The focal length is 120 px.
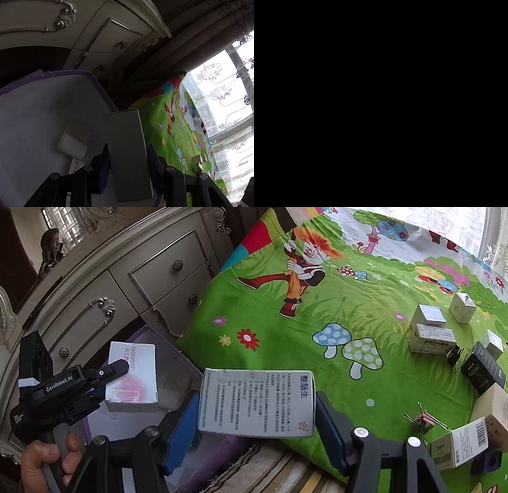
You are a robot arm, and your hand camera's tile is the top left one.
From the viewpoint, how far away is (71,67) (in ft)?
0.966

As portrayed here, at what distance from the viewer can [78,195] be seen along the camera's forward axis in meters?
0.047

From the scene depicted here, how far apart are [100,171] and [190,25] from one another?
1.978 ft

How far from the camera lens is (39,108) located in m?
0.197

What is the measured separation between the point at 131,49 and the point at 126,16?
231 millimetres

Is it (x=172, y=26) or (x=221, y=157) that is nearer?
(x=172, y=26)

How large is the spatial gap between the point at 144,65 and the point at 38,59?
1.503 feet

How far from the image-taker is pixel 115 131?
0.344 feet

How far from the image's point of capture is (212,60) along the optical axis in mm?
564

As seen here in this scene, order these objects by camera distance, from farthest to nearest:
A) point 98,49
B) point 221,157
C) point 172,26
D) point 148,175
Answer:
1. point 221,157
2. point 172,26
3. point 98,49
4. point 148,175

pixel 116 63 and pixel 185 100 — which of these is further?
pixel 185 100

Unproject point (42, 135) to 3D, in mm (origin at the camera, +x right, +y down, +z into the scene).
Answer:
(-179, 62, 190)

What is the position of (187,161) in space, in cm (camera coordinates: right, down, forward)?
(23.0, 21.1, 35.2)

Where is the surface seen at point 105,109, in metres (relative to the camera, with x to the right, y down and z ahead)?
(-0.043, 0.011, 0.232)

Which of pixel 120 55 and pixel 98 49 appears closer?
pixel 98 49

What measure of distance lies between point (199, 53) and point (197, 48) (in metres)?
0.029

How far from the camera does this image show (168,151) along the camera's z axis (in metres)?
0.278

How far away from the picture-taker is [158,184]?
65 millimetres

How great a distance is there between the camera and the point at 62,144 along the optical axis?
0.642 feet

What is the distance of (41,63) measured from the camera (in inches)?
8.47

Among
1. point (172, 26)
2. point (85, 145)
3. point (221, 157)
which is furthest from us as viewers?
point (221, 157)

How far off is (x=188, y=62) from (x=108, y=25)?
407mm

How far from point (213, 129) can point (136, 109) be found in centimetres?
91.1
